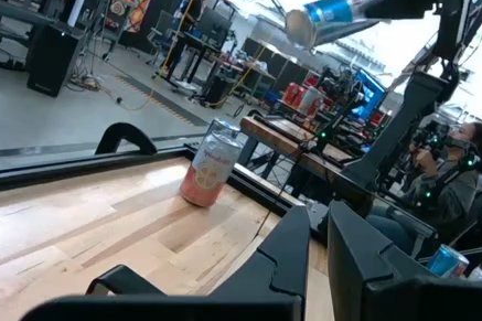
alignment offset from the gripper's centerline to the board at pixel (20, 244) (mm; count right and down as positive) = (-257, 137)
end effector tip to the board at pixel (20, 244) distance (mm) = 350
